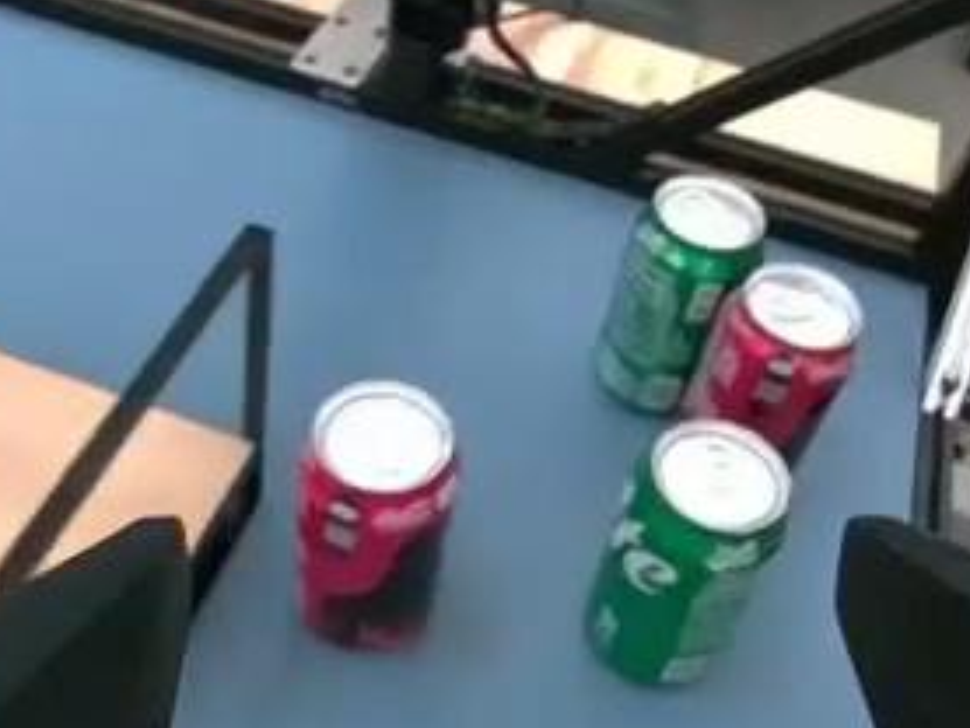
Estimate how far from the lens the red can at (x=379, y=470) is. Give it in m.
0.434
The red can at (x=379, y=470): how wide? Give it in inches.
2.3
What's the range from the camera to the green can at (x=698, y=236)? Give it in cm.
54.1
